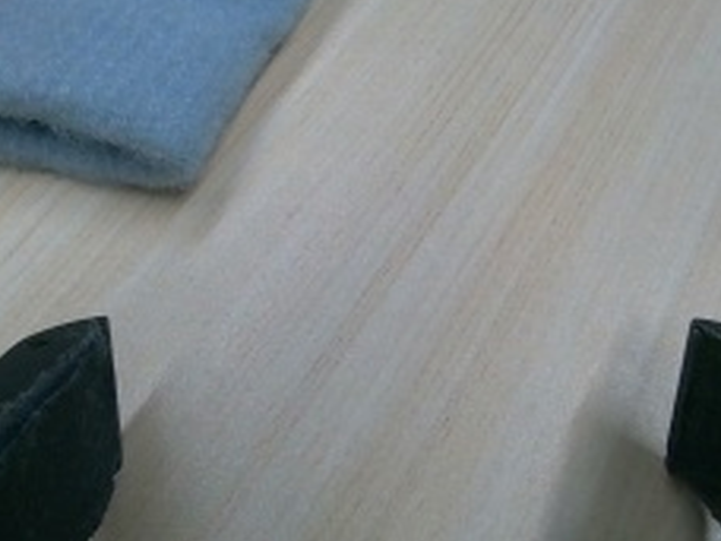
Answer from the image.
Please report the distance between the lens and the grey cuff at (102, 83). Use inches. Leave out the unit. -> 4.5
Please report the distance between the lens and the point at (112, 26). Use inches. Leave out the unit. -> 4.8
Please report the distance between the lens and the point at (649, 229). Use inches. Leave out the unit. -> 4.9
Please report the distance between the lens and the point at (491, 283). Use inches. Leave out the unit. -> 4.6
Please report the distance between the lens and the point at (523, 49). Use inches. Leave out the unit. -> 5.8
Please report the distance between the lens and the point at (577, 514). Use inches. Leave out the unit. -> 3.9
